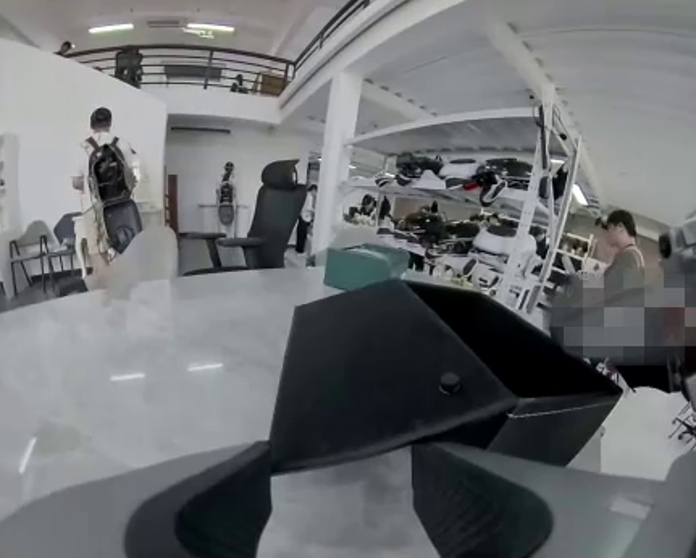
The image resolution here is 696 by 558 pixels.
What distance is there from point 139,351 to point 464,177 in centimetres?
162.5

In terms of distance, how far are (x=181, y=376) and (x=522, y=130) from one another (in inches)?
69.19

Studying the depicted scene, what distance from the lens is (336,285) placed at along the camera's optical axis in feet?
1.750

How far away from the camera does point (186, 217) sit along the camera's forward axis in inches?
174.95

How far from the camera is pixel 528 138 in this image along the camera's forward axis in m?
1.216

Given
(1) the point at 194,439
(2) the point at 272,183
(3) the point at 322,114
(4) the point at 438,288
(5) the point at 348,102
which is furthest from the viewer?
(3) the point at 322,114

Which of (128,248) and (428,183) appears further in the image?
(428,183)

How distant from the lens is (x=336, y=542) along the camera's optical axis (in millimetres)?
87

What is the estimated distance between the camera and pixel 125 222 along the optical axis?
150.5 centimetres

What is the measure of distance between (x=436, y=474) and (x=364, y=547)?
86mm

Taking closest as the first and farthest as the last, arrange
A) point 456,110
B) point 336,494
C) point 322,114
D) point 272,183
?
point 336,494
point 272,183
point 456,110
point 322,114

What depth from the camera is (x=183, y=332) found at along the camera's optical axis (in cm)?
27.6

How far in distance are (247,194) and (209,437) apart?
5611mm

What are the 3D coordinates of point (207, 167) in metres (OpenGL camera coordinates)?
(-2.729, 2.296, -4.374)

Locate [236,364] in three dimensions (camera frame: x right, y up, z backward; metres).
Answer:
(-0.118, -0.087, -0.232)

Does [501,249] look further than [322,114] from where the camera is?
No

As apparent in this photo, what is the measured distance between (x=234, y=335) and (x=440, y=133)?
75.70 inches

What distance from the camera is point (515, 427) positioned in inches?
3.70

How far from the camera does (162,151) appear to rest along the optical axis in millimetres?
2396

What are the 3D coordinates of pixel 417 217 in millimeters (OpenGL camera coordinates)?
(518, 471, -1823)

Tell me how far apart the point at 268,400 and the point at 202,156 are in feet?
18.164

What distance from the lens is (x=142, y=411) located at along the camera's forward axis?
0.484 feet

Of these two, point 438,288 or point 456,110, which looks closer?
point 438,288
